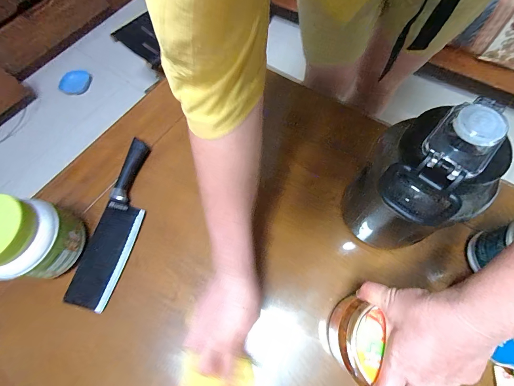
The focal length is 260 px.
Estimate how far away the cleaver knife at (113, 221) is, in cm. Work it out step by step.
Opposite edges: (150, 147), (79, 306)
Real size parallel to the image plane: about 30.2 cm
Size in the image = sqrt((150 - 79)^2 + (306 - 147)^2) = 174 px
Distance = focal length * real size / size in the image = 260 * 30.2 / 174 = 45.1 cm
